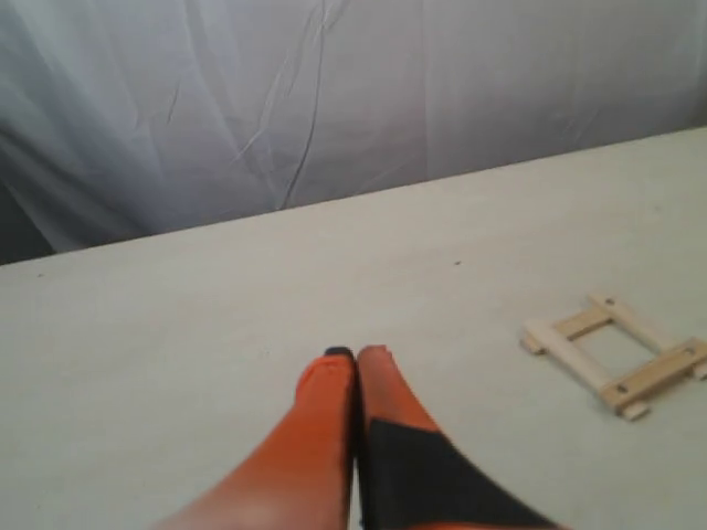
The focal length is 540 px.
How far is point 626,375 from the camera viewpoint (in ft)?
1.360

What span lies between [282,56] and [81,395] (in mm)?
481

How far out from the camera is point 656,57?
86.5 centimetres

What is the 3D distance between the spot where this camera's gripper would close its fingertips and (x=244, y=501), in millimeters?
58

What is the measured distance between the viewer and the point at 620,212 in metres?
0.647

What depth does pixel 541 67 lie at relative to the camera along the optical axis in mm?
830

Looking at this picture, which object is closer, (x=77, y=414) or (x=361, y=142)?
(x=77, y=414)

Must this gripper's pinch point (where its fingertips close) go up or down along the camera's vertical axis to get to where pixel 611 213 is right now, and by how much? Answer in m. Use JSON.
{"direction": "up", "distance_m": 0.063}

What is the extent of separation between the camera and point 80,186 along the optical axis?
0.803 meters

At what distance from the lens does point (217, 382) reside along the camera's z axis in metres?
0.455

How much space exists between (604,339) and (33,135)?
0.733 meters

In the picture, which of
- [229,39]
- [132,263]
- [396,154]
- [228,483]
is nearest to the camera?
[228,483]

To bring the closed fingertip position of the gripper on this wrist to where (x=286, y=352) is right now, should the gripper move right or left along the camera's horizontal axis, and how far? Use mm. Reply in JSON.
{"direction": "left", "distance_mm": 59}

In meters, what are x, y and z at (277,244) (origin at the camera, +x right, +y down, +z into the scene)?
(-0.086, 0.005, 0.629)

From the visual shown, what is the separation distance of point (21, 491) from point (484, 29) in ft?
2.438

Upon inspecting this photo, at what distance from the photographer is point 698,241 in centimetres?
58.6

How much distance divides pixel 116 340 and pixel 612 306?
450 millimetres

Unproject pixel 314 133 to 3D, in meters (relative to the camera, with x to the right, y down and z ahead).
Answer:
(-0.055, -0.158, 0.798)

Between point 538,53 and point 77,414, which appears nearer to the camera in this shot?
point 77,414

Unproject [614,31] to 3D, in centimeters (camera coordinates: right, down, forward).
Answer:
(39.5, -31.4, 82.4)

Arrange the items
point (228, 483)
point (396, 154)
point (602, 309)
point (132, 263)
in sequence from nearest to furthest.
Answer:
point (228, 483), point (602, 309), point (132, 263), point (396, 154)

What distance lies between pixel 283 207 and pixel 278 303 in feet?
1.112

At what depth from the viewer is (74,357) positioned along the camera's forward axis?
1.614ft

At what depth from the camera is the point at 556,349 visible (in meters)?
0.452

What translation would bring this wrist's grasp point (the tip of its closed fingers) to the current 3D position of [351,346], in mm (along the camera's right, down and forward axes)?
(-2, 61, 360)

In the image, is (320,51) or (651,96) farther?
(651,96)
